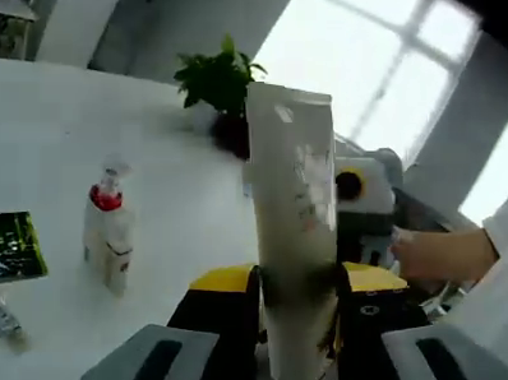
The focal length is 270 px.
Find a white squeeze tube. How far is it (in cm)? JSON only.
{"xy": [291, 120], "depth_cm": 9.2}
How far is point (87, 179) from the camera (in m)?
0.422
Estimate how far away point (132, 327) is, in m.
0.240
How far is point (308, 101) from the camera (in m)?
0.097
